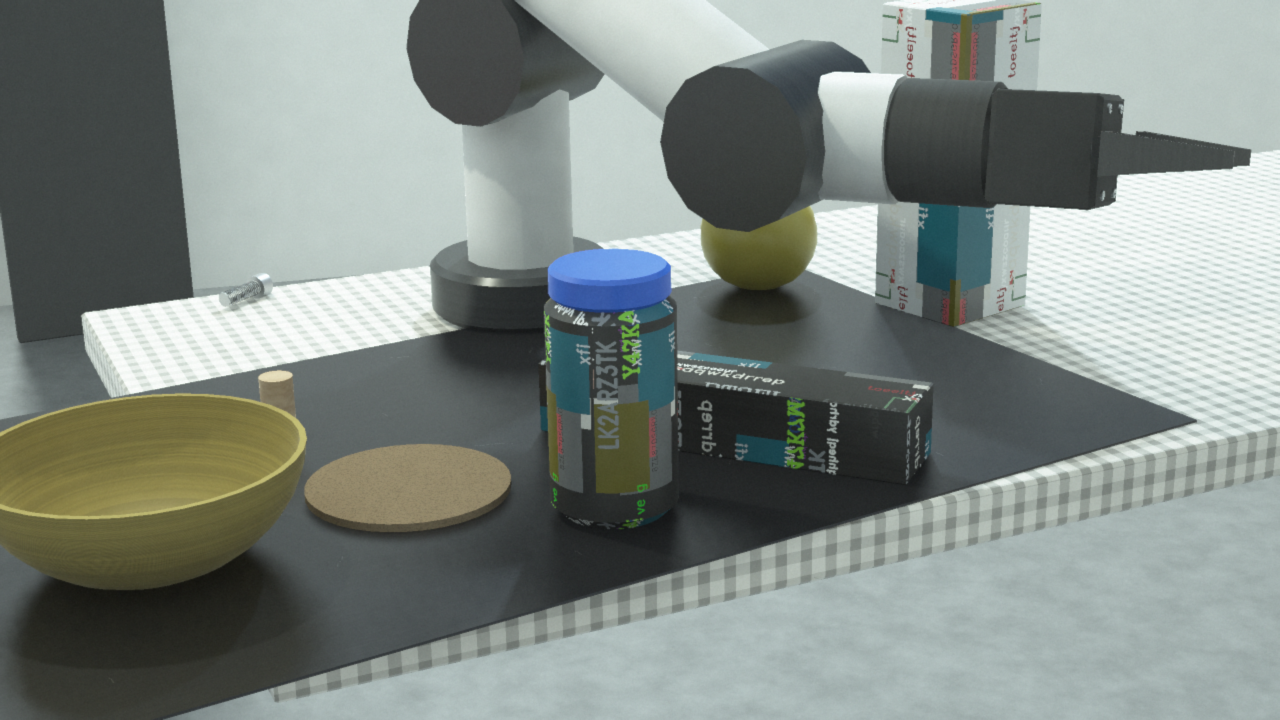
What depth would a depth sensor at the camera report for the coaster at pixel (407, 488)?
885 mm
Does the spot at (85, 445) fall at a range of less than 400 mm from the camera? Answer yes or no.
No
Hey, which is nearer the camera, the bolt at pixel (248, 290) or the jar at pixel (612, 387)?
The jar
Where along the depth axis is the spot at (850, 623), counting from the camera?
2619 mm
